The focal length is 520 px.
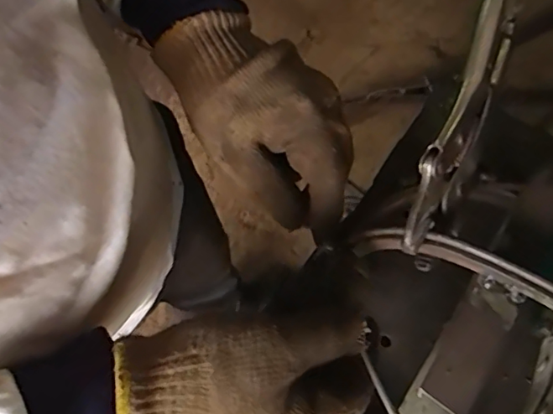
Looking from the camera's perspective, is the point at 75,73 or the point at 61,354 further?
the point at 61,354

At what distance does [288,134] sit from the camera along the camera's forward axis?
308mm

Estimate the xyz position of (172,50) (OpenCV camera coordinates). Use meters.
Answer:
(-0.061, -0.093, 0.317)

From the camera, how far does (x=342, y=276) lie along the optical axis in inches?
14.56

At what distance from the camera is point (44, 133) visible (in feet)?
0.793

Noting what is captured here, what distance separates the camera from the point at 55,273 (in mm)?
251

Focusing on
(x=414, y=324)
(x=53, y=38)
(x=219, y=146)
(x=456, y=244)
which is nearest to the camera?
(x=53, y=38)

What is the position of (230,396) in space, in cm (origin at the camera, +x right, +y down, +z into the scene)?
(-2.1, 8.9, 25.0)

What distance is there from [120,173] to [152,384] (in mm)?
102

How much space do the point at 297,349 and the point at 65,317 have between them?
119 millimetres

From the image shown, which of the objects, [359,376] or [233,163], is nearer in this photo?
[359,376]

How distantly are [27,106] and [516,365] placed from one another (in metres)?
0.331

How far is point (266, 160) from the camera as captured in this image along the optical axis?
1.061 feet

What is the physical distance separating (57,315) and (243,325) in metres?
0.094

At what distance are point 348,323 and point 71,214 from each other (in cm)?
15.0

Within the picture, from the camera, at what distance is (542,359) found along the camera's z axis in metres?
0.245

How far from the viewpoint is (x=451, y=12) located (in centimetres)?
146.6

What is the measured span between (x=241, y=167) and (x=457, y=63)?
1217 mm

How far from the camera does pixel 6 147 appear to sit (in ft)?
0.752

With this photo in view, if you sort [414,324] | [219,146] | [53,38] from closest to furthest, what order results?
[53,38], [219,146], [414,324]

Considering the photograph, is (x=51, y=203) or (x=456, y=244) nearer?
(x=51, y=203)

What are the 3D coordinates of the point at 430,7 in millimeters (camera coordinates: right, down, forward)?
(452, -588, 1492)

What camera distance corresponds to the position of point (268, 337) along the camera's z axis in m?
0.259
